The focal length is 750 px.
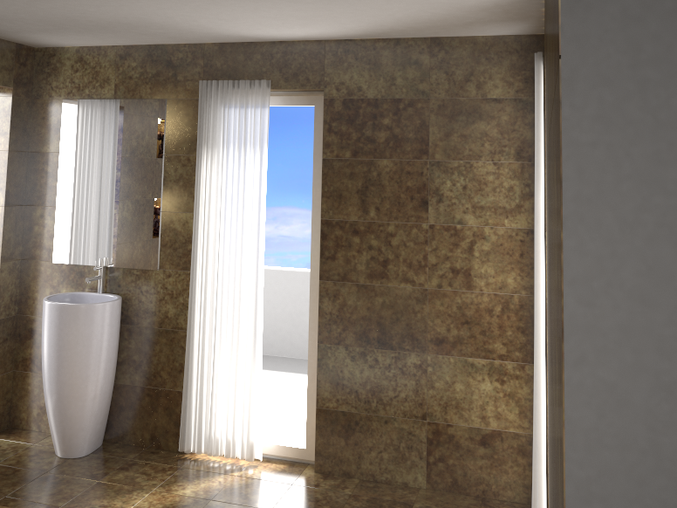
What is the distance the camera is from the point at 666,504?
0.49 meters

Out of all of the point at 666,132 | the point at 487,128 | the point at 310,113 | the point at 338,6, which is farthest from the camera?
the point at 310,113

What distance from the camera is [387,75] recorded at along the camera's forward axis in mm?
4322

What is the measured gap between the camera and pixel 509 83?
164 inches

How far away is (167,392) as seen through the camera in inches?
192

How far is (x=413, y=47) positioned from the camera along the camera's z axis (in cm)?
427

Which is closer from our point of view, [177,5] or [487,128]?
[177,5]

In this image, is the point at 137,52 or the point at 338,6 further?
the point at 137,52

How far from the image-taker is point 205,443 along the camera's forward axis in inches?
188

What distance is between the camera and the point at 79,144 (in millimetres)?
4886

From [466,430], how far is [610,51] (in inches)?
162

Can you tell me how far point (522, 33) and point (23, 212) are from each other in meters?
3.41

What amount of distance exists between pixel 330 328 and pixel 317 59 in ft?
5.18

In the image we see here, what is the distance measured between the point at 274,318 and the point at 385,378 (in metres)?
3.03

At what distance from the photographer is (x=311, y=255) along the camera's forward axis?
15.3 feet

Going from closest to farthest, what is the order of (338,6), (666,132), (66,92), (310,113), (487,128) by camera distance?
(666,132) → (338,6) → (487,128) → (66,92) → (310,113)

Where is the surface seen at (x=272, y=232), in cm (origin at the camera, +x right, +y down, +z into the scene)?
(-168, -55, 1948)

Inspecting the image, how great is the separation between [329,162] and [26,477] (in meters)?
2.40

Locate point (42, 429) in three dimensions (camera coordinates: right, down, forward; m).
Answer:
(-1.90, 1.09, 5.13)

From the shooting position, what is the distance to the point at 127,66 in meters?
4.75

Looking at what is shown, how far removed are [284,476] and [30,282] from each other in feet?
6.78

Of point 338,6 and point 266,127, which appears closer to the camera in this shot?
point 338,6

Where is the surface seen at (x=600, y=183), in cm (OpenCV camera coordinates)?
(16, -4, 48)
